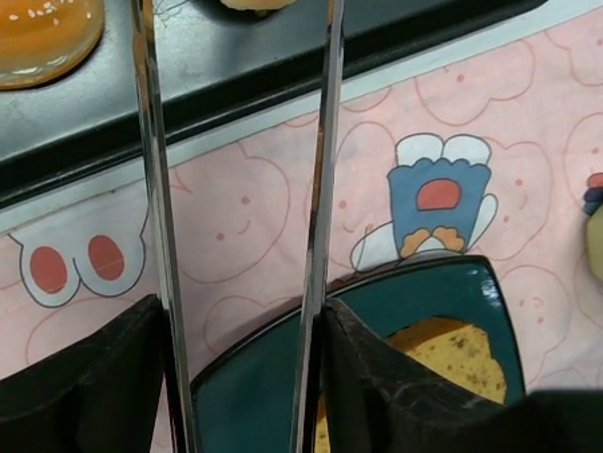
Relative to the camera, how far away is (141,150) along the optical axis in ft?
0.73

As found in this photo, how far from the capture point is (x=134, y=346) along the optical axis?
0.11 meters

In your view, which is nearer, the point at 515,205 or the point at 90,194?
the point at 90,194

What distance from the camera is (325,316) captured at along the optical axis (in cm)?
13.3

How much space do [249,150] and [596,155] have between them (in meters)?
0.21

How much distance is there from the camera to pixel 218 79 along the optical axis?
0.776 feet

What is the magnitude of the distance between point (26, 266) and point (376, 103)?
0.18 meters

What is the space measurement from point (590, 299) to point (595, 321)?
1.6cm

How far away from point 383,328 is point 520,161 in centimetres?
12.1

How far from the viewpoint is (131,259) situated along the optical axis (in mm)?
238

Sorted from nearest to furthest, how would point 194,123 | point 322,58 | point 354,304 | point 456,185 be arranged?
point 194,123 → point 322,58 → point 354,304 → point 456,185

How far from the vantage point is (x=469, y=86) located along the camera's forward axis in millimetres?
280

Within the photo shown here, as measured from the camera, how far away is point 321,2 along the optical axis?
24.5cm

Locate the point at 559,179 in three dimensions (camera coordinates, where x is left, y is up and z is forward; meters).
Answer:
(-0.147, 0.026, 0.311)

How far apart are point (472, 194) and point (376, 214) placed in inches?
2.29

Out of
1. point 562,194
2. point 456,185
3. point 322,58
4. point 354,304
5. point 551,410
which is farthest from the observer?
point 562,194

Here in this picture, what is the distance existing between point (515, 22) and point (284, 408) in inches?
9.06

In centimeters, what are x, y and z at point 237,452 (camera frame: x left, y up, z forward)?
(3.2, -11.3, 25.6)

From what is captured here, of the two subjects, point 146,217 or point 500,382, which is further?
point 500,382

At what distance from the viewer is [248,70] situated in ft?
0.79

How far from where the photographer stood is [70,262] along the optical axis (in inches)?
9.01

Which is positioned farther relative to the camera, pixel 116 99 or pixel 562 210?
pixel 562 210

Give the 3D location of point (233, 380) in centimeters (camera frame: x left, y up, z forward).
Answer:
(3.3, -7.3, 24.5)
